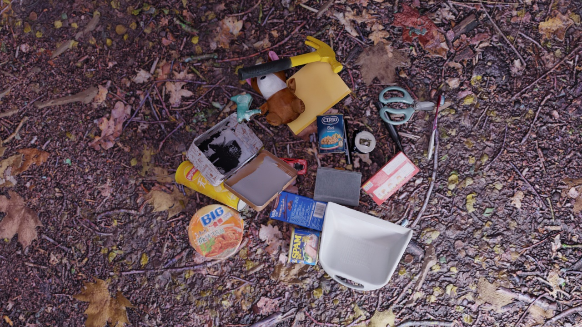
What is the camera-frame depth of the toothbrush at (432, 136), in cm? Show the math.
Edge pixels: (442, 94), (427, 158)
Real size across the line of sight ≈ 19.0 cm
Size in pixels = √((442 - 427)² + (158 - 94)²) = 66 px
Focal length ≈ 420 px
Distance from the camera = focal length · real size / size in pixels = 420 · 19.0 / 66 = 120.9 cm
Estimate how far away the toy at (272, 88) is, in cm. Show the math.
Edge pixels: (269, 51), (297, 118)
Real size across the line of sight ≈ 20.1 cm
Size in pixels = √((297 - 269)² + (118 - 51)²) = 73 px
Distance from the camera = focal length · real size / size in pixels = 420 · 20.1 / 73 = 115.6 cm
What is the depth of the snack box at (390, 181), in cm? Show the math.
Edge pixels: (370, 196), (410, 160)
Real size across the line of sight ≈ 15.5 cm
Size in pixels = √((410 - 370)² + (196 - 160)²) = 54 px
Distance from the camera = focal length · real size / size in pixels = 420 · 15.5 / 54 = 120.6 cm
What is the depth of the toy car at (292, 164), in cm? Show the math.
Edge pixels: (279, 158), (306, 160)
Real size across the line of sight ≈ 7.7 cm
Size in pixels = √((306 - 279)² + (160 - 158)²) = 27 px
Distance from the camera = focal length · real size / size in pixels = 420 · 7.7 / 27 = 119.8 cm
